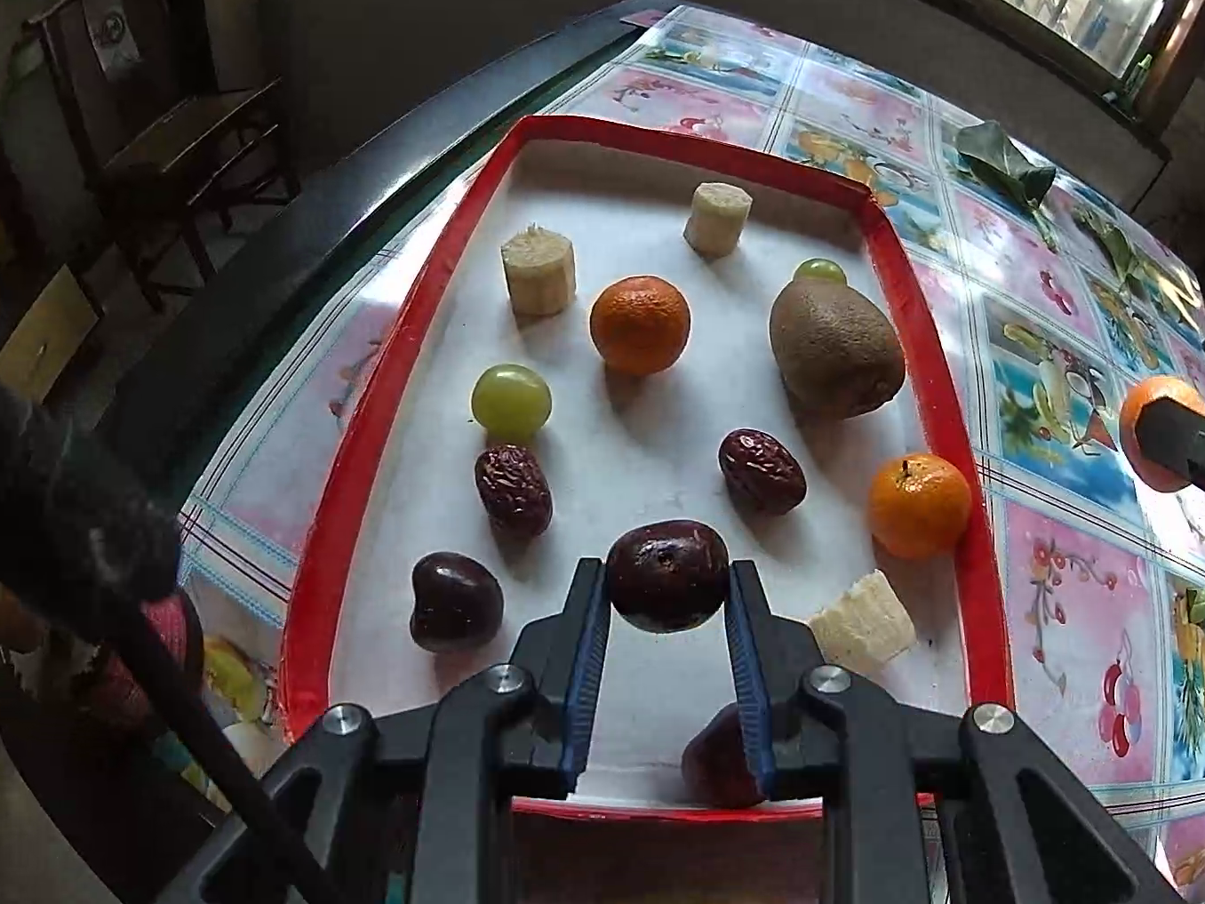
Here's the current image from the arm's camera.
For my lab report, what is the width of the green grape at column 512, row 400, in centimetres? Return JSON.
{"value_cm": 2.5}
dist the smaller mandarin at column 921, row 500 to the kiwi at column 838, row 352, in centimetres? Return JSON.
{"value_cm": 5.9}
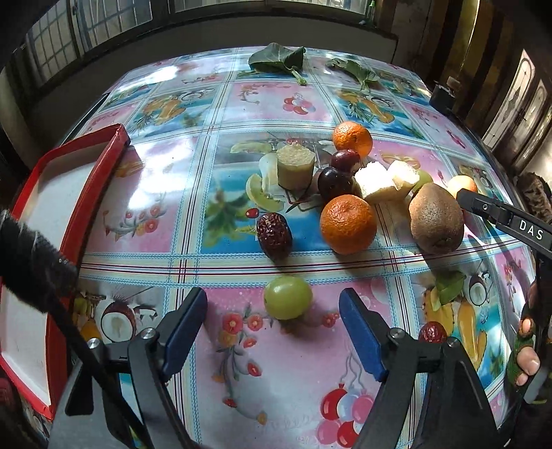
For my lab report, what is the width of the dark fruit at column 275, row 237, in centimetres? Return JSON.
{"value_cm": 2.0}
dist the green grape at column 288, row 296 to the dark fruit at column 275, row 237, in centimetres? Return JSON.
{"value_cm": 3.6}
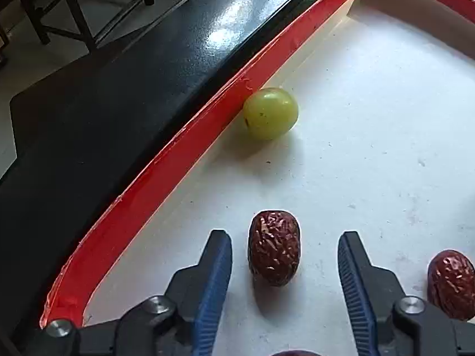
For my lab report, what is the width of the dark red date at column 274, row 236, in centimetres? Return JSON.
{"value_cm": 1.9}
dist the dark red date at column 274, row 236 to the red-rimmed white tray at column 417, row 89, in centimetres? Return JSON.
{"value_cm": 12.5}
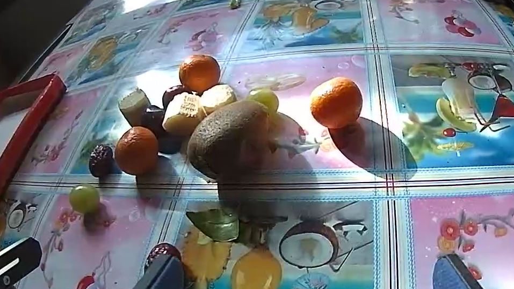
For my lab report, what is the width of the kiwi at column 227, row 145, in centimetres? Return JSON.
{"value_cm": 5.1}
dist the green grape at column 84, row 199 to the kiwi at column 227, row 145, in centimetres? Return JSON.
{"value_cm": 12.8}
